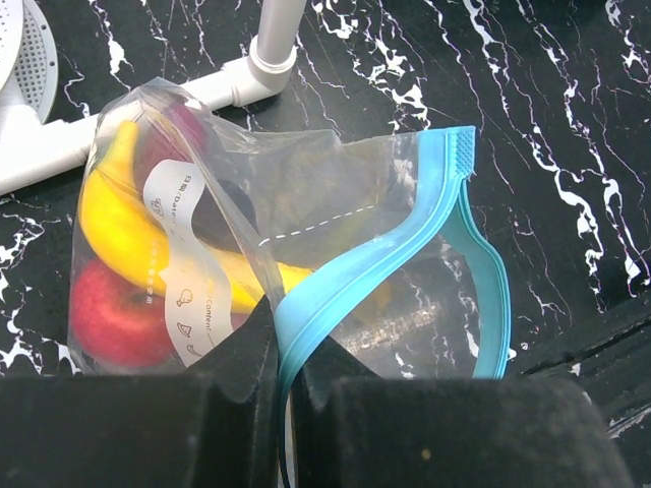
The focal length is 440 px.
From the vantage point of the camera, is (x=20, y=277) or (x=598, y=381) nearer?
(x=20, y=277)

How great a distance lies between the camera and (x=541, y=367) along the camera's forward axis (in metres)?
0.391

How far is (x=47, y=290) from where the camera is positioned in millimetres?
298

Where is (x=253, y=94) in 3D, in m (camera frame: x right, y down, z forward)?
(-0.054, -0.112, 0.327)

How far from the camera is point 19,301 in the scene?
0.958 ft

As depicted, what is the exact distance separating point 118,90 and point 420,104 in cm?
25.1

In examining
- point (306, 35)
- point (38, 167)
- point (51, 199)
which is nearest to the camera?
point (38, 167)

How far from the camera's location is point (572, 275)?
409 millimetres

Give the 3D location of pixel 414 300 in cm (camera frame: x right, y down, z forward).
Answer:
(7.1, 4.6, 36.2)

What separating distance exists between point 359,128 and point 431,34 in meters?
0.118

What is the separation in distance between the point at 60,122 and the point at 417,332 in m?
0.308

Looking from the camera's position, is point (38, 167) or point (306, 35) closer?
point (38, 167)

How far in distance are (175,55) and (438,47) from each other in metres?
0.232

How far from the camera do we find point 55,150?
284mm

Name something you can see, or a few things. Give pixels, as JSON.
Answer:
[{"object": "crinkly clear zip-top bag", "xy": [327, 193]}]

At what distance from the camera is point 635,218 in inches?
17.11

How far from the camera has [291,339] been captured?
98 millimetres

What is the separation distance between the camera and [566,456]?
3.0 centimetres
